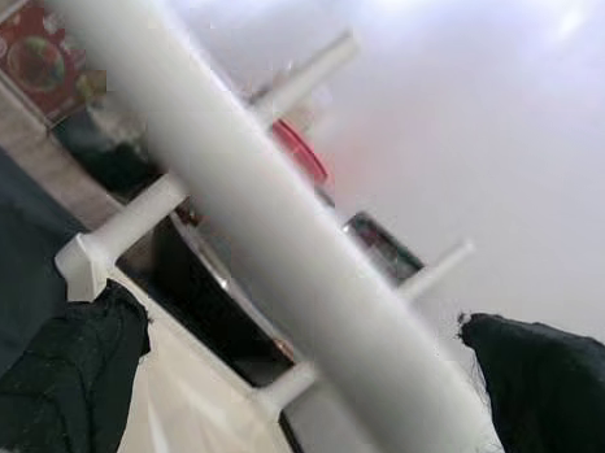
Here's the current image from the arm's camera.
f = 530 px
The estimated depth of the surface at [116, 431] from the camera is 8.2 centimetres.
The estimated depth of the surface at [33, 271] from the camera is 47.4 centimetres.
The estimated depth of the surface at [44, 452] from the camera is 6.0 centimetres.
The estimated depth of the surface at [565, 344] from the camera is 7.7 centimetres.
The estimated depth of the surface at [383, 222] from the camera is 105.1 centimetres.
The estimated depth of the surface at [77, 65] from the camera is 89.0 centimetres.
